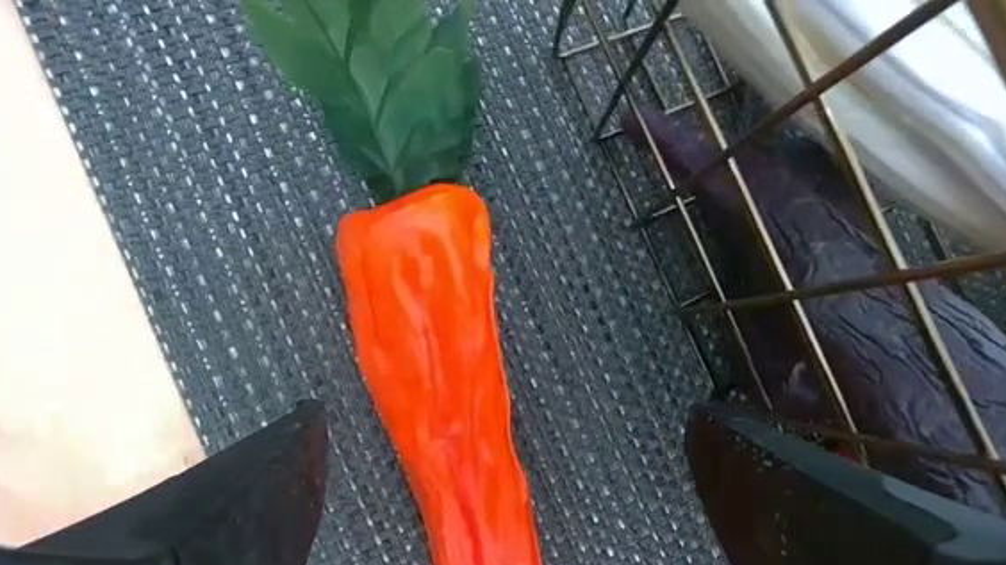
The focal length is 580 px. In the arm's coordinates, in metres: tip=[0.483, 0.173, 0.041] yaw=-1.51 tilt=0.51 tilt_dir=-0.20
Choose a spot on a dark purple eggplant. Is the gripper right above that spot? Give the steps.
Dark purple eggplant: at (889, 373)
Spot straight below the gripper: (496, 419)
Error right in the picture ≈ 0.085 m
Error up in the picture ≈ 0.009 m
Picture right, in the arm's axes = (cos(yaw), sin(yaw)) = (cos(-1.51), sin(-1.51)) = (0.061, -0.998)
Picture up, in the arm's axes = (-sin(yaw), cos(yaw)) = (0.998, 0.061)
Move = error right × picture right + error up × picture up = 0.085 × (0.061, -0.998) + 0.009 × (0.998, 0.061) = (0.014, -0.084) m
Goal = tip + move = (0.483, 0.173) + (0.014, -0.084) = (0.497, 0.089) m
Distance to move = √(0.014² + (-0.084)²) = 0.085 m
Lined up (within 0.02 m)? 0.085 ≥ 0.02, so no
